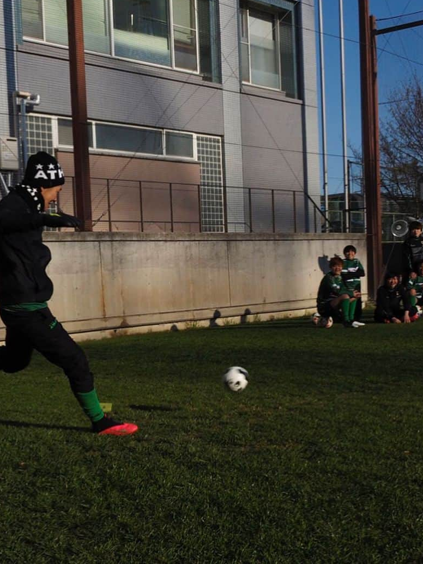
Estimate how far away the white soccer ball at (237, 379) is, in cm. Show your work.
Endpoints: (236, 366), (236, 392)
Physical size ≈ 22.0 cm
Size in the image = 392 − 366 = 26 px
Focal length ≈ 730 px
Distance = focal length × physical size ÷ size in the image = 730 × 22.0 ÷ 26 = 617.7 cm
